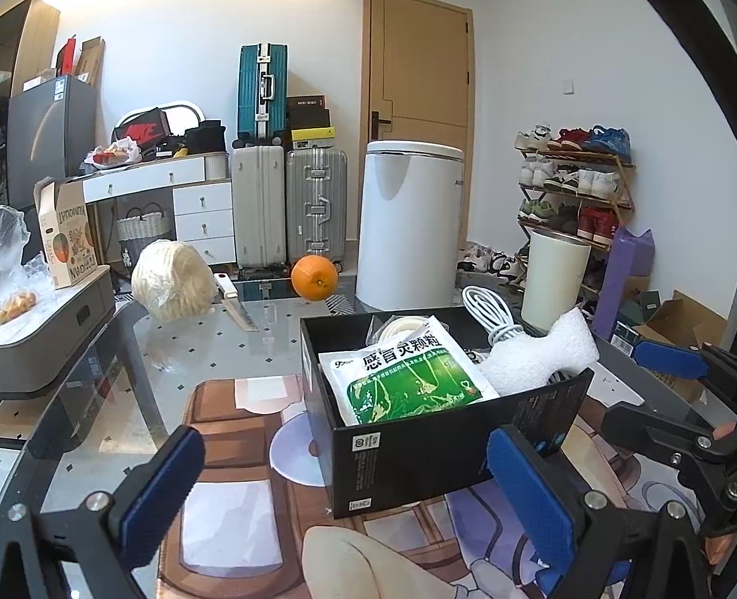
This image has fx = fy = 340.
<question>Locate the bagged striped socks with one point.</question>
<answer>I don't see any bagged striped socks in this image.</answer>
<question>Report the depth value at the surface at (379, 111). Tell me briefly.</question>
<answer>The depth at the surface at (379, 111) is 2206 millimeters.</answer>
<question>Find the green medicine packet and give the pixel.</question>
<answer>(405, 377)</answer>
